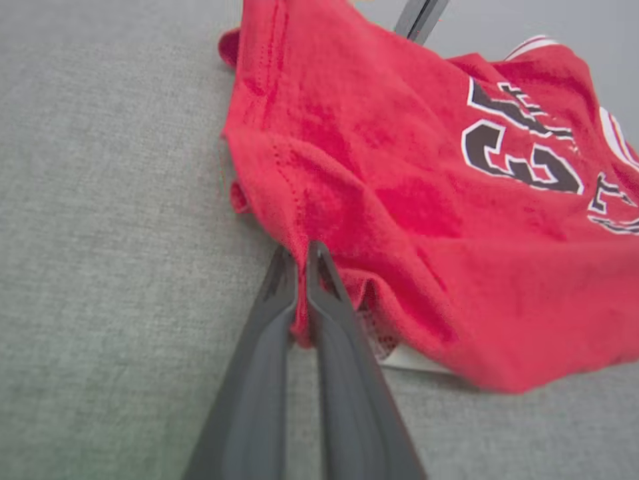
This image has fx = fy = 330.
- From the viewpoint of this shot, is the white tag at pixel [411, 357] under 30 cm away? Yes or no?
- Yes
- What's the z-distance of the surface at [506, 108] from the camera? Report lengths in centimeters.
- 21.5 cm
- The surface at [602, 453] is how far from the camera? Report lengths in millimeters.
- 124 mm
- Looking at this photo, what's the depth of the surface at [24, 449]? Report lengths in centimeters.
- 7.5 cm
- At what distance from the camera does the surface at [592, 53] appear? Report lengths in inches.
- 23.0 in
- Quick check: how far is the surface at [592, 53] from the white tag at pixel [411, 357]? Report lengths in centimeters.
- 76.9 cm
